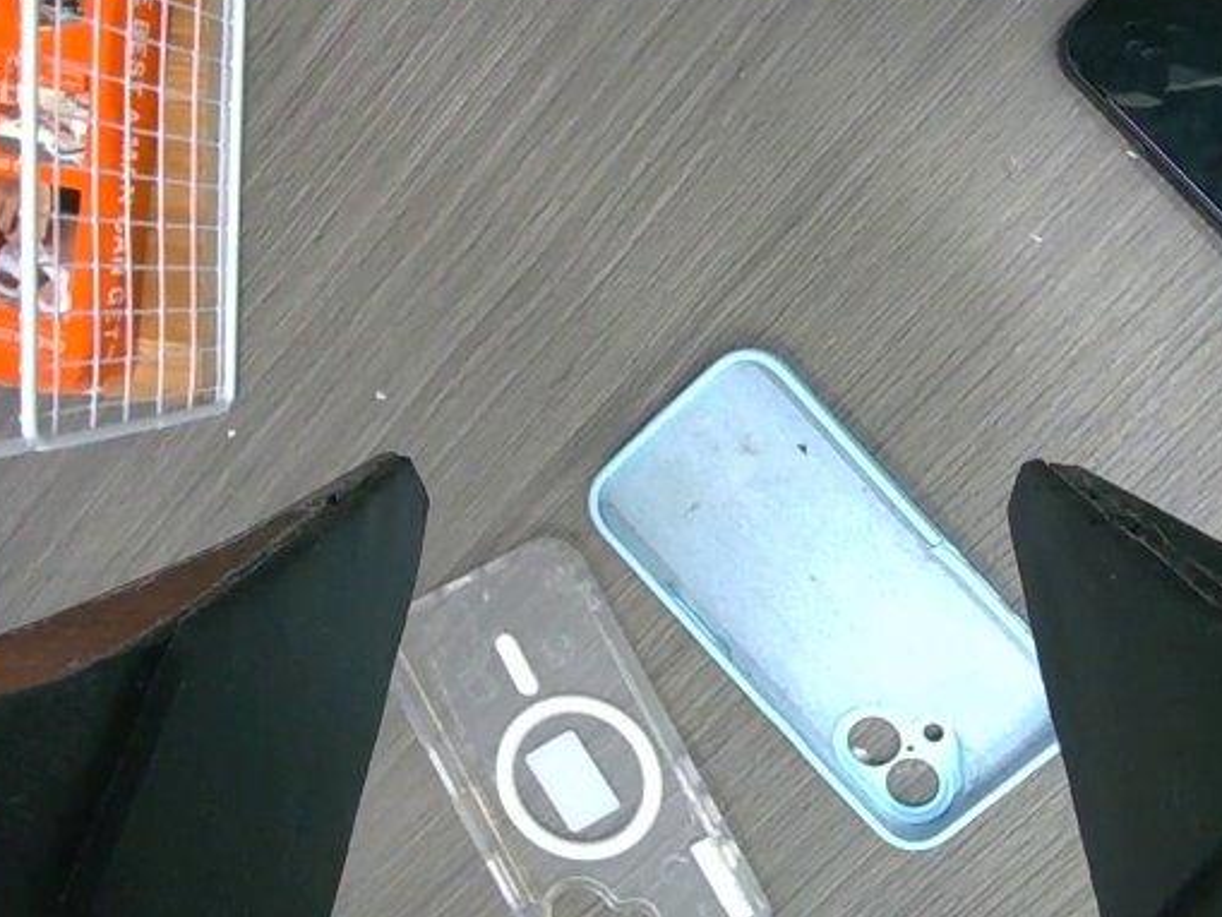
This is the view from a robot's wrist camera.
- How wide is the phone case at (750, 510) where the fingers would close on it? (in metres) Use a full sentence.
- The phone case at (750, 510) has a width of 0.079 metres.
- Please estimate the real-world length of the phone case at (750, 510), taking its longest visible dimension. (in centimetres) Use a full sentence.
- In the real world, the longest dimension of the phone case at (750, 510) is about 15.5 centimetres.
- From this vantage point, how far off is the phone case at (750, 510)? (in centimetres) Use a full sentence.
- The phone case at (750, 510) is at a depth of 31.7 centimetres.
